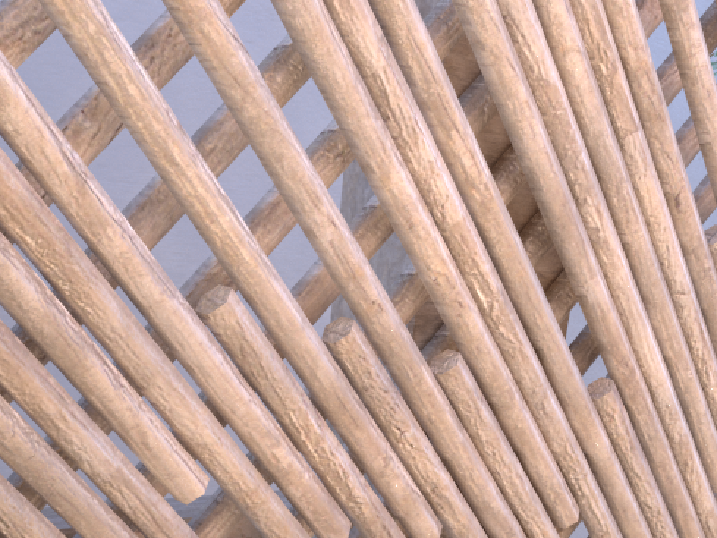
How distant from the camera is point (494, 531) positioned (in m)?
1.29

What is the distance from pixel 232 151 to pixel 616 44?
43cm

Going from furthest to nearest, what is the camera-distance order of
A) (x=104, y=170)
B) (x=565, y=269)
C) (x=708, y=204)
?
(x=104, y=170), (x=708, y=204), (x=565, y=269)

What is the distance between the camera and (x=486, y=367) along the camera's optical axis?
124 centimetres

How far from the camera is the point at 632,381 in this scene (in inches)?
55.1

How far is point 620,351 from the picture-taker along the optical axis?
137 cm

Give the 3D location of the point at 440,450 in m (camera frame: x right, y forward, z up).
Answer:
(0.08, 1.24, -0.17)

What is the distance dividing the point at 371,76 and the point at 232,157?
0.13 metres

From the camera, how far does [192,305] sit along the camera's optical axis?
1.09 metres

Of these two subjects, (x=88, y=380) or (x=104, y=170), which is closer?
(x=88, y=380)

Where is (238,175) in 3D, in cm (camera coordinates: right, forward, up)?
(-25, 282, 18)

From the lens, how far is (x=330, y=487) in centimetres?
115

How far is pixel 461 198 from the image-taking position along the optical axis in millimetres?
1196

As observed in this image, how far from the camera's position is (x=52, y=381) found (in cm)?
95

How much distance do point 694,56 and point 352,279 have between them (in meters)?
0.49

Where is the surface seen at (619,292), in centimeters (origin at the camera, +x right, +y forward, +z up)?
(28, 136, -2)

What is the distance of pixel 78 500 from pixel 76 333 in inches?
4.9

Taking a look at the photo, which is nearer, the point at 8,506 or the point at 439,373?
the point at 8,506

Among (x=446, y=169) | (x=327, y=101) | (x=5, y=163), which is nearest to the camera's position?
(x=5, y=163)

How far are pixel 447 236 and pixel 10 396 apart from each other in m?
0.44

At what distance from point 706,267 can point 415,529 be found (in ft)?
1.61

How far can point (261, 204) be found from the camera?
3.75ft
